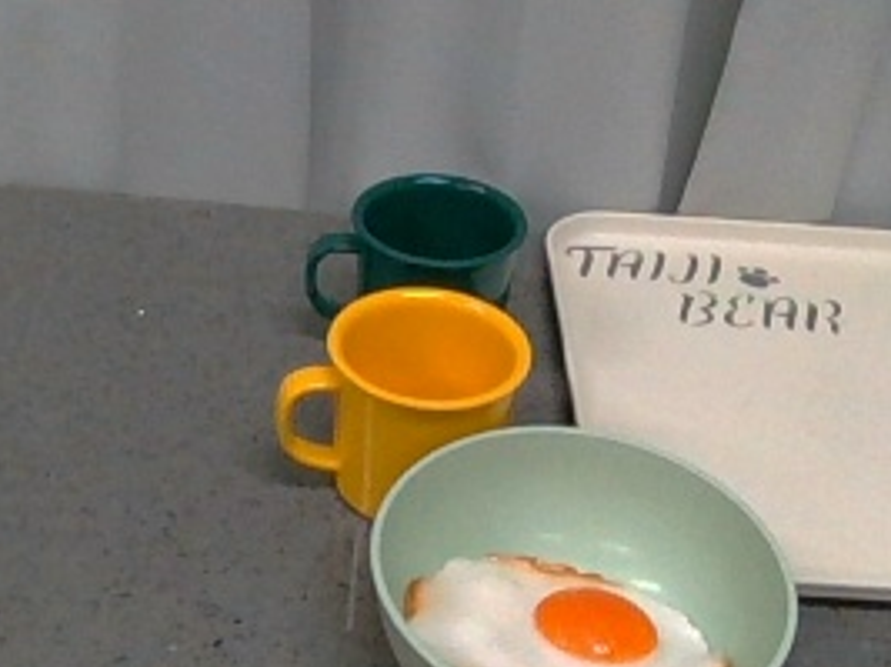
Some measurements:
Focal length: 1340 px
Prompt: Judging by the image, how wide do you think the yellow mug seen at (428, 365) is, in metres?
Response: Just about 0.089 m.

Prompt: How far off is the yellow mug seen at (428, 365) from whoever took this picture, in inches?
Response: 20.9 in or so.

